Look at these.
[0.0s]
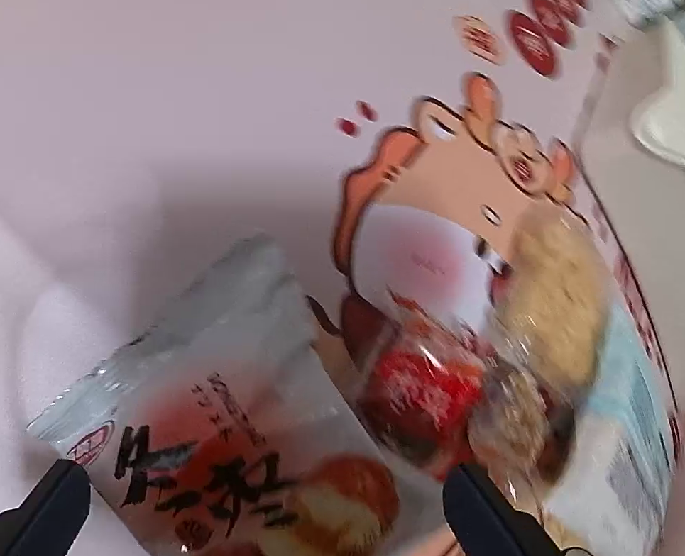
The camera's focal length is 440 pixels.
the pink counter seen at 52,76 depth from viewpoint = 0.127 m.
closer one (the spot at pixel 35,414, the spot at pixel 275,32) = The spot at pixel 35,414.
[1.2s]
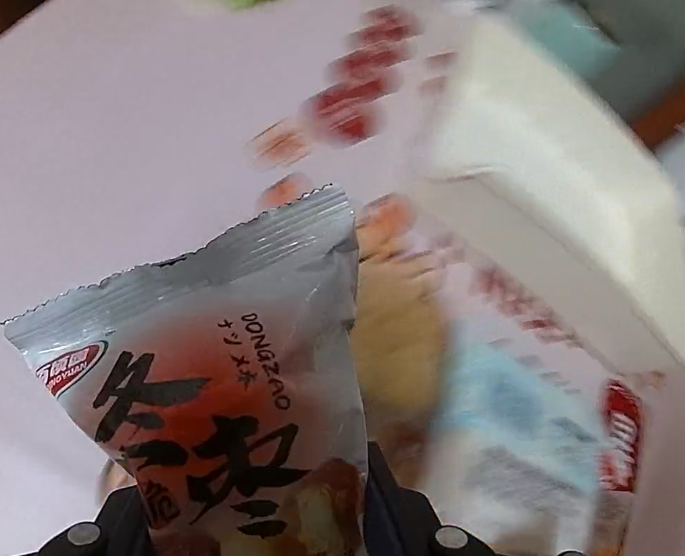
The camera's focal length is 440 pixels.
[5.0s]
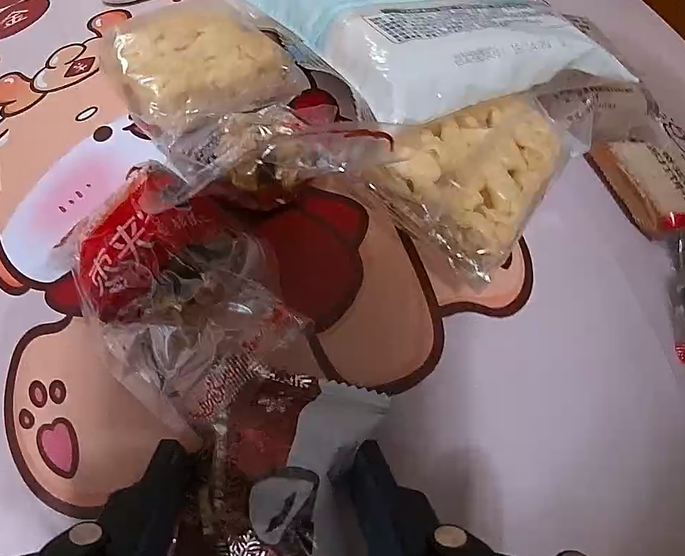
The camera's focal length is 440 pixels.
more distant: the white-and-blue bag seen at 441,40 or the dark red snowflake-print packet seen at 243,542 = The white-and-blue bag.
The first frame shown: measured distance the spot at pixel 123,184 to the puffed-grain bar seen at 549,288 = 0.185 m.
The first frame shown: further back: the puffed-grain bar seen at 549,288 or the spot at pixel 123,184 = The puffed-grain bar seen at 549,288.
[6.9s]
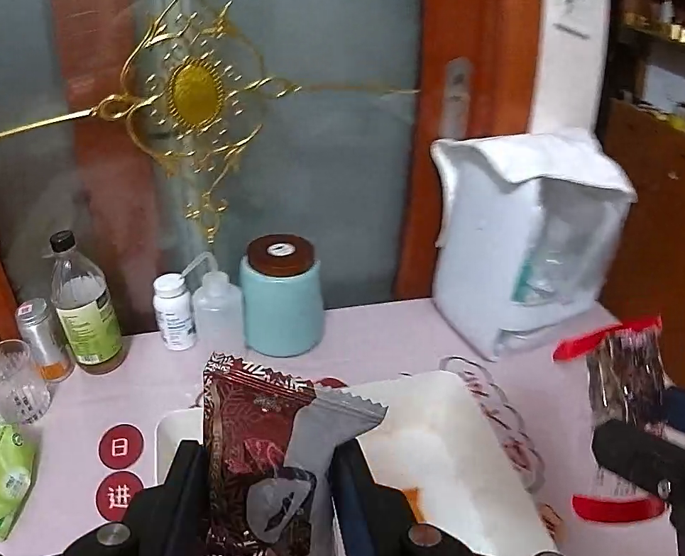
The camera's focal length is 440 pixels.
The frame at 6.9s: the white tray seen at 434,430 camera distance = 0.473 m.
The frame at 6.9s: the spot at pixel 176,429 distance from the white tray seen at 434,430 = 0.285 m.
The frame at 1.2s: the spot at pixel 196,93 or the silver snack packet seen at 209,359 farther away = The spot at pixel 196,93.
